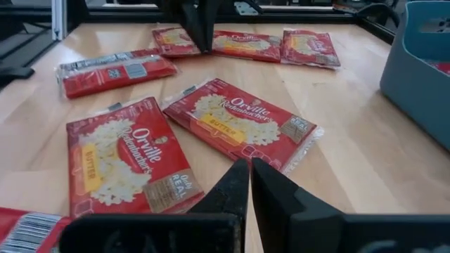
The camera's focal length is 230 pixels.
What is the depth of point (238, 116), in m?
0.272
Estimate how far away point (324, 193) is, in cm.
21.1
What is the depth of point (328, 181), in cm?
22.0
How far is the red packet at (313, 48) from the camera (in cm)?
43.4
